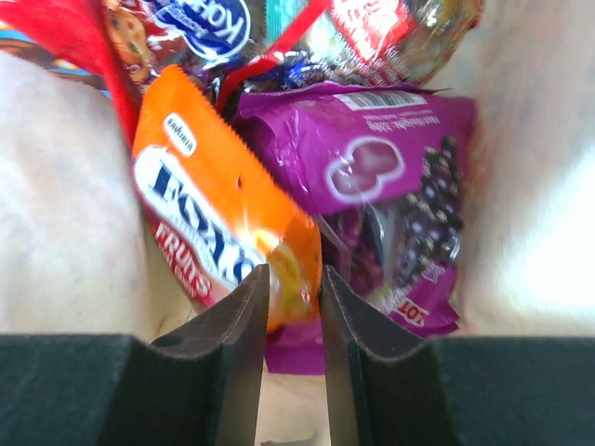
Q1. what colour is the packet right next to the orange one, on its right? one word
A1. Purple

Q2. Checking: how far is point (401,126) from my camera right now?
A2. About 18.0 centimetres.

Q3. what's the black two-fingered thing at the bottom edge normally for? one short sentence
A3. It's a gripper, used for grasping and picking up objects.

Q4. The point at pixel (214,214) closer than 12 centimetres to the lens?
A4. No.

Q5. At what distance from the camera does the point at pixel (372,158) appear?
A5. About 17.0 centimetres.

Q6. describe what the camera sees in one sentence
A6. A black two-fingered gripper is over several shiny, colourful packets, including an orange one and a purple one, with pale surfaces on either side.

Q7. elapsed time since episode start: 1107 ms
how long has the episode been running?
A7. 1107 ms

